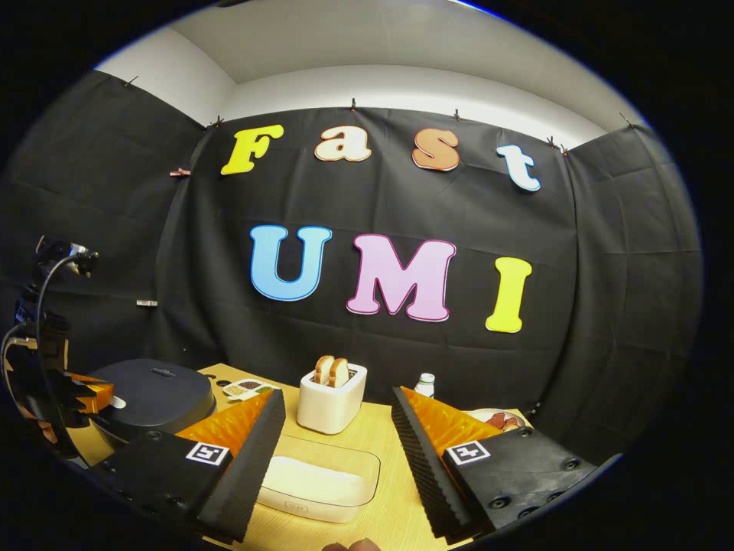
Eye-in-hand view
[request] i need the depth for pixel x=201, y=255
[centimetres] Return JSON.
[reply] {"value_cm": 81.5}
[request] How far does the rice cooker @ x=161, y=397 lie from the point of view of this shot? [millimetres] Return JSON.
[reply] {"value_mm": 216}
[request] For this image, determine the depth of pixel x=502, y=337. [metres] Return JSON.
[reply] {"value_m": 0.789}
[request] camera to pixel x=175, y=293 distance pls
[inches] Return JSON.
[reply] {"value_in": 30.0}
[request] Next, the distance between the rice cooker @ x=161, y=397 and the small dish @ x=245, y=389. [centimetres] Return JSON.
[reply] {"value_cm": 46.6}
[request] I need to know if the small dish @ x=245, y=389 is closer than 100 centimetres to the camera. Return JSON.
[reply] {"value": true}
